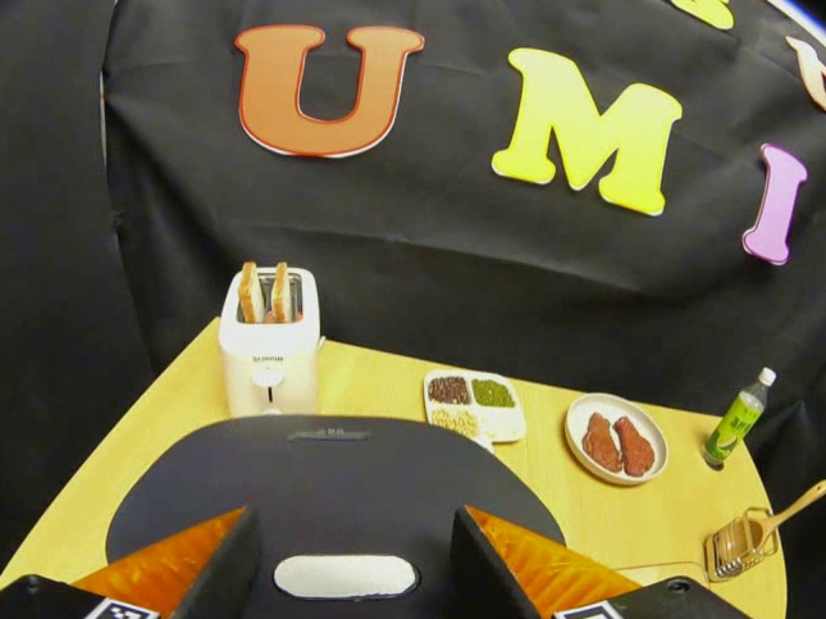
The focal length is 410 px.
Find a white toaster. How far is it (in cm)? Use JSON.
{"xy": [269, 346], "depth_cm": 43.1}
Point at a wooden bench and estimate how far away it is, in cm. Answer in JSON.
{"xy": [643, 519], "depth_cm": 43.3}
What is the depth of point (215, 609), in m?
0.09
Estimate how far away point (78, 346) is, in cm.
68.6
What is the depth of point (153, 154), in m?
0.60
